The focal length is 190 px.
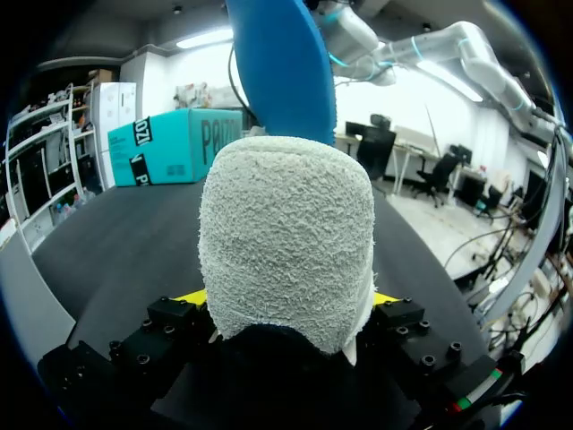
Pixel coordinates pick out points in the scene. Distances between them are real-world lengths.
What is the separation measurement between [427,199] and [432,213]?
63.9cm

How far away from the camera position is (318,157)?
56mm

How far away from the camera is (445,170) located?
2048 millimetres

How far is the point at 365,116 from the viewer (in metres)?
2.636

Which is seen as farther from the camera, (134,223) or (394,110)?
(394,110)

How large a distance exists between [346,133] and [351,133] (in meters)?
0.070

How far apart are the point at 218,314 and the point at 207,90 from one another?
356.1 cm

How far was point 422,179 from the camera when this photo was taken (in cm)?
283.3

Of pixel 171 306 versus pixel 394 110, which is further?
pixel 394 110

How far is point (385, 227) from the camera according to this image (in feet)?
0.793

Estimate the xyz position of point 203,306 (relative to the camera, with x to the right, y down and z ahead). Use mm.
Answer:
(-42, 43, 80)

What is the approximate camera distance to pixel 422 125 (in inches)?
101.57

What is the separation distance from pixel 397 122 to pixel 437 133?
1009 mm

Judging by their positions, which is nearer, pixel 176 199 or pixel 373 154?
pixel 176 199

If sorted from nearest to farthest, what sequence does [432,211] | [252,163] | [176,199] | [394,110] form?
[252,163], [176,199], [432,211], [394,110]

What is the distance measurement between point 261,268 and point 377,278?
0.141 metres

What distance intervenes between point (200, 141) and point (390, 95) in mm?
3496

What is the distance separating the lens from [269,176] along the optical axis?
0.182 feet

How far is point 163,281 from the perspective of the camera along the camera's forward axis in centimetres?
13.5

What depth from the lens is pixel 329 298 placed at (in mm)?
59

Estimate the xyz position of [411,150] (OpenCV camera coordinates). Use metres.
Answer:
(1.922, -1.085, 2.354)

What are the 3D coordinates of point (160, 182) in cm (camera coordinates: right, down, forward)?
(-28.6, -8.6, 34.9)

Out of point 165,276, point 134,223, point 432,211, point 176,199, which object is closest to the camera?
point 165,276
